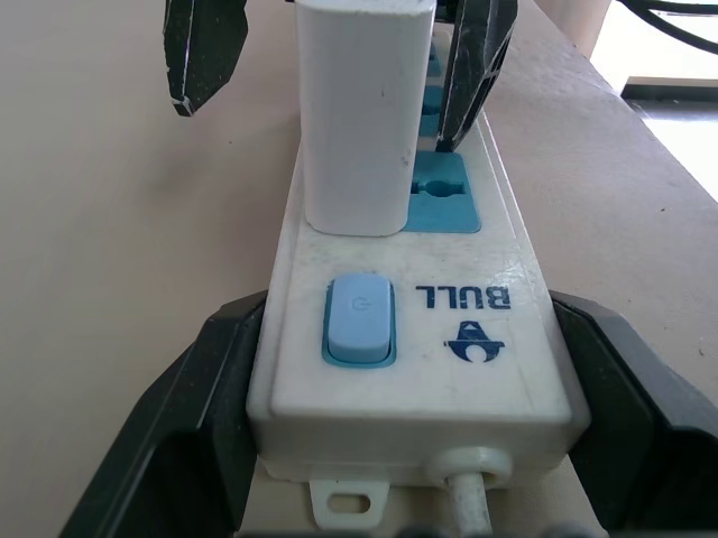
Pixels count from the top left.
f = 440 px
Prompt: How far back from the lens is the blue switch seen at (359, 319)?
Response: I'd say 0.078 m.

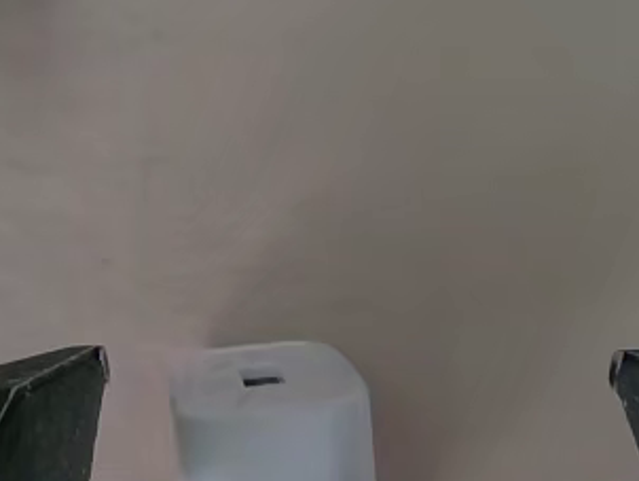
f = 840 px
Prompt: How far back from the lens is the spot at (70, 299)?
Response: I'd say 0.125 m.

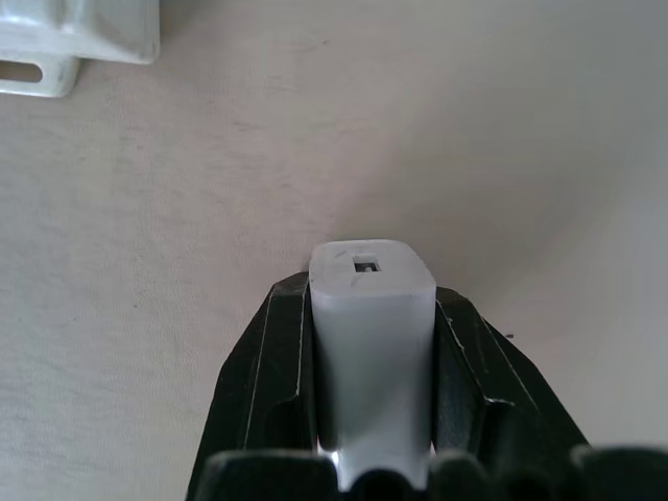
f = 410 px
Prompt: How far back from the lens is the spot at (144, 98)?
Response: I'd say 0.093 m.

